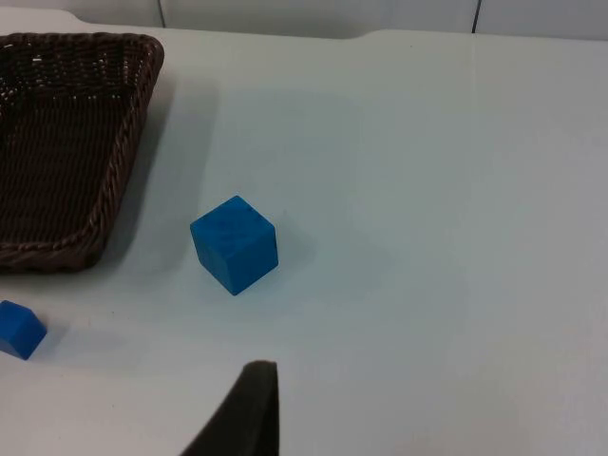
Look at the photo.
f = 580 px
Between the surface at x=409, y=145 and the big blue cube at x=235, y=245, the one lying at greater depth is the surface at x=409, y=145.
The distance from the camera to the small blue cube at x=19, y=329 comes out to 0.427 m.
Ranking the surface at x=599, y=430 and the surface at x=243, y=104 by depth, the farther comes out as the surface at x=243, y=104.
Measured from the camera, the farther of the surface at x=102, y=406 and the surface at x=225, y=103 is the surface at x=225, y=103.
